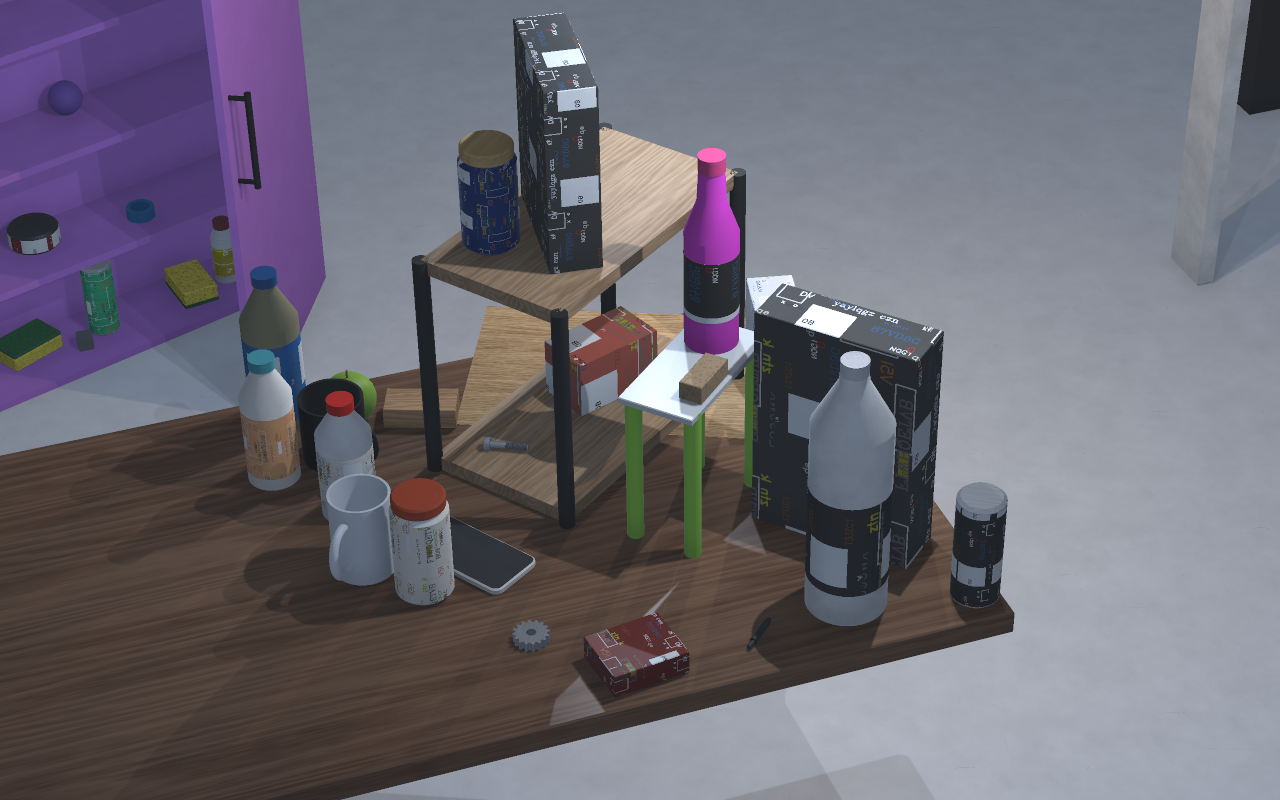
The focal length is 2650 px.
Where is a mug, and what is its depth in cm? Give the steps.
Location: (360, 529)
Edge pixels: (357, 474), (361, 584)
Size in the image = √((361 - 357)² + (584 - 474)²) = 110 px
Actual size ≈ 11.8 cm
Distance from the camera = focal length × actual size / size in the image = 2650 × 11.8 / 110 = 284.3 cm
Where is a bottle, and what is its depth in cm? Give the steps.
Location: (342, 443)
Edge pixels: (316, 457), (373, 451)
Size in the image = √((373 - 316)² + (457 - 451)²) = 57 px
Actual size ≈ 6.3 cm
Distance from the camera = focal length × actual size / size in the image = 2650 × 6.3 / 57 = 292.9 cm
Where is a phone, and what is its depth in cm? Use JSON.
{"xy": [486, 559], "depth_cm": 287.2}
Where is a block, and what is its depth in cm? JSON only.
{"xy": [410, 408], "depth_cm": 307.0}
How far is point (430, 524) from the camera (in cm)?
275.7
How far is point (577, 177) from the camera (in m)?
2.77
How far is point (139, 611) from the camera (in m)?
2.82
